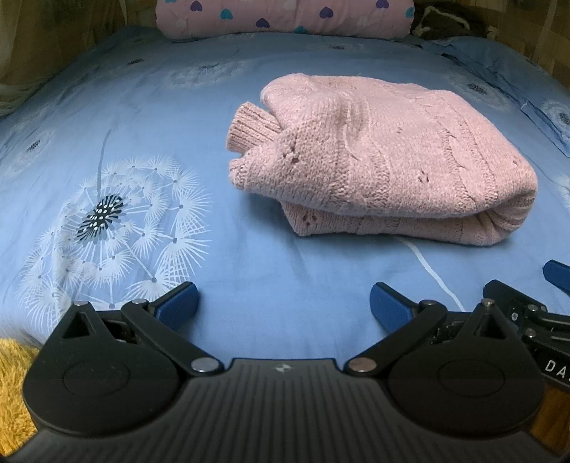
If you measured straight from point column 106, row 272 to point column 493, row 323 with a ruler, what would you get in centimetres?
20.4
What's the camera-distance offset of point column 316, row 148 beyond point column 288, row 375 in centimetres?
6.6
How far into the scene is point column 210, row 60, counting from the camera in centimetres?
50.1
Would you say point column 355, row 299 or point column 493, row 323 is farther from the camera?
point column 355, row 299
